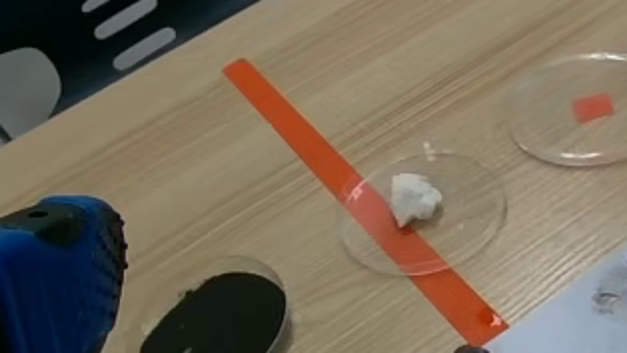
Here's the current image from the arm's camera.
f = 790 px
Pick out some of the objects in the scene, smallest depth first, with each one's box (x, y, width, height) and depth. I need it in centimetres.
1. orange tape strip: [224, 60, 283, 285]; 37.2 cm
2. white chunk: [389, 174, 54, 53]; 41.8 cm
3. clear petri dish: [339, 150, 168, 127]; 41.9 cm

